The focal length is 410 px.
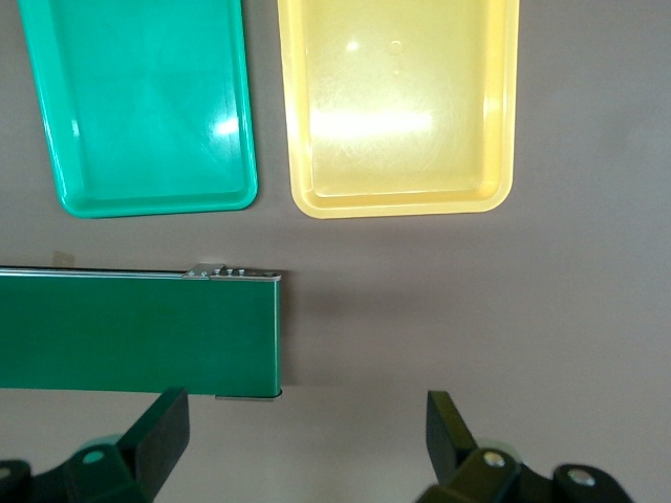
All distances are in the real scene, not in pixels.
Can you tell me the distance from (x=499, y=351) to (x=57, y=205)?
62.2 cm

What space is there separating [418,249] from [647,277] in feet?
0.986

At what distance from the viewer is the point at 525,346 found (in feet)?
1.801

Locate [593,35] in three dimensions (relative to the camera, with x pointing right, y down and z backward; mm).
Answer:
(296, -253, -466)

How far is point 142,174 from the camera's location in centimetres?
51.7

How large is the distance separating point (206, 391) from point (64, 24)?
475mm

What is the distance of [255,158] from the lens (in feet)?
1.619

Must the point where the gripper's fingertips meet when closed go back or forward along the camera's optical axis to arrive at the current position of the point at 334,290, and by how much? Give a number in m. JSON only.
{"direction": "forward", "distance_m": 0.376}

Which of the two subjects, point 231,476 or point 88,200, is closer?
point 88,200

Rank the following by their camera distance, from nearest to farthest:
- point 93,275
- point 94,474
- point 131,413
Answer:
1. point 94,474
2. point 93,275
3. point 131,413

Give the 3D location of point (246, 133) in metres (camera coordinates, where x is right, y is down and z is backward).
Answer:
(-0.109, -0.143, -0.485)

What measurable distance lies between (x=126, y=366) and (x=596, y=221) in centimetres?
61.6

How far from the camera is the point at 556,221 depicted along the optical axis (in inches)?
20.15

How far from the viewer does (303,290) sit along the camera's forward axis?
1.778ft

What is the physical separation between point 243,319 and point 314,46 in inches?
13.16

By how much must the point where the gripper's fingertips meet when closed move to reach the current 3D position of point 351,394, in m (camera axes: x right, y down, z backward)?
(0.030, 0.140, -0.408)

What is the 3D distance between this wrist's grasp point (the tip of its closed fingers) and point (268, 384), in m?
0.361

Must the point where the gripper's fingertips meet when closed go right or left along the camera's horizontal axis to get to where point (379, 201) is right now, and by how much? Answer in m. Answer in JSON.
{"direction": "right", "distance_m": 0.061}

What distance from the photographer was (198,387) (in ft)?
1.648

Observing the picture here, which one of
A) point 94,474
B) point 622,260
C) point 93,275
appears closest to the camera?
point 94,474

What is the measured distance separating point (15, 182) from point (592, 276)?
76.3 centimetres

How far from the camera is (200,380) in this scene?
1.643 ft

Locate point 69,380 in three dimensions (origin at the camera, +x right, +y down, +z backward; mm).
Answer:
(-337, 161, -505)

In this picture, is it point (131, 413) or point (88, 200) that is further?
point (131, 413)

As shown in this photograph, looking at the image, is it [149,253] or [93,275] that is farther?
[149,253]

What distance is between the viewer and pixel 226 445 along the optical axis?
0.596m

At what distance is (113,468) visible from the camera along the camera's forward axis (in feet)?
0.335
